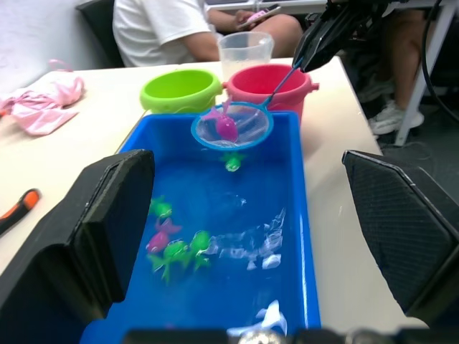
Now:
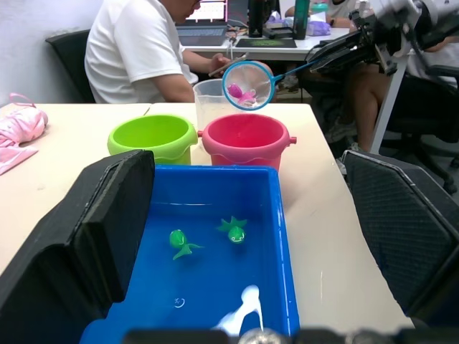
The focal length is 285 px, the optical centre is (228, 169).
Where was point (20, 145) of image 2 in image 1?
[63, 107]
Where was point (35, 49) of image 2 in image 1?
[67, 17]
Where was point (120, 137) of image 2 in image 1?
[150, 91]
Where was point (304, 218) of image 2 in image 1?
[326, 163]
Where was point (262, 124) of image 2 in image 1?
[284, 72]
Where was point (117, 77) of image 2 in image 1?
[146, 40]
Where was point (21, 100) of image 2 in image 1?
[60, 66]
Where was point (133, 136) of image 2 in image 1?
[161, 90]
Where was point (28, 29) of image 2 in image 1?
out of view
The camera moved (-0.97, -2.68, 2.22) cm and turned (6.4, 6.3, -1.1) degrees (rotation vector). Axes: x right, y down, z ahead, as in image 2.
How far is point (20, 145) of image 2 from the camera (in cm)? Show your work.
Match in image 1: (63, 107)
Lens distortion: small
Without the rotation = (63, 107) rotated by (-6.4, -6.3, 1.1) degrees = (23, 133)
Parallax in y = 133 - 145 = -12 px
Pixels from centre = 133 - 169 = -36 px
Depth = (focal length * move down - pixels from centre * move ahead) / parallax = (285 * (-2.68) - (-36) * 2.22) / (-12) = (-763.8 - (-79.92)) / (-12) = -683.88 / (-12) = 57.0 cm
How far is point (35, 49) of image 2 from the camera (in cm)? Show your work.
Match in image 1: (67, 17)
Lens distortion: small
Without the rotation = (67, 17) rotated by (-6.4, -6.3, 1.1) degrees = (36, 44)
Parallax in y = 44 - 49 = -5 px, too small to triangulate
Depth: about 87.6 cm
